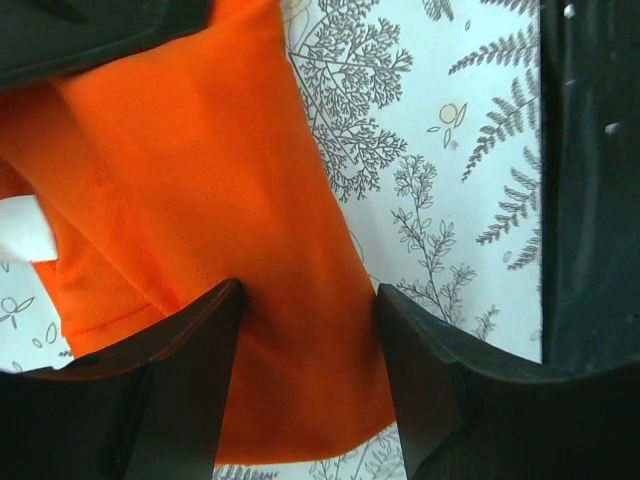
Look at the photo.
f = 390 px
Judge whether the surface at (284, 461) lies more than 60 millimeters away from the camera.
Yes

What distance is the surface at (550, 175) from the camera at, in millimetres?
166

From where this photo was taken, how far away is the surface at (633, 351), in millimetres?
189

